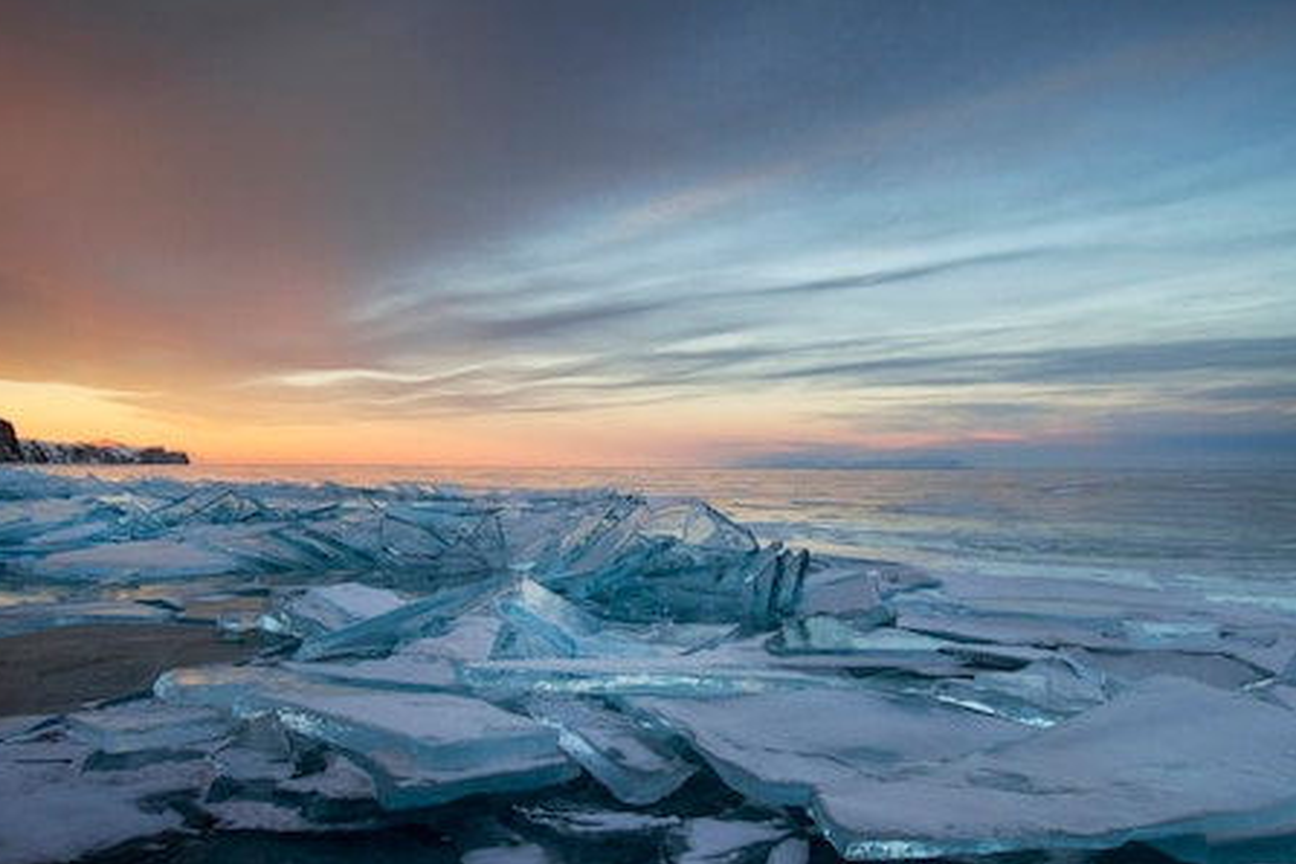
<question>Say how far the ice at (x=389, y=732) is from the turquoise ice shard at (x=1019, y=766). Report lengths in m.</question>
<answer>1.4</answer>
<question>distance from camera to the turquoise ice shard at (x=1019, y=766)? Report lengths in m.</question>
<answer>2.0</answer>
